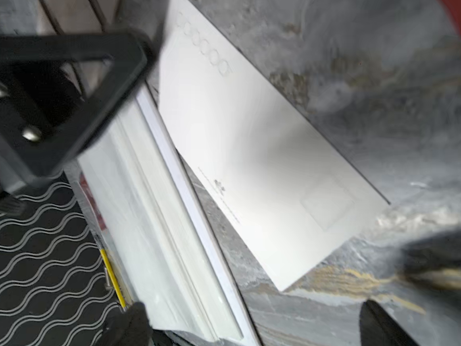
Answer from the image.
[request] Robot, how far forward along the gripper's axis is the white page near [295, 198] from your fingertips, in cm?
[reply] 4.6
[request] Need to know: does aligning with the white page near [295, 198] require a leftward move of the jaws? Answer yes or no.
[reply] No.
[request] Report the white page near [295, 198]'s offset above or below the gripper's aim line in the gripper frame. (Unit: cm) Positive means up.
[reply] 1.8
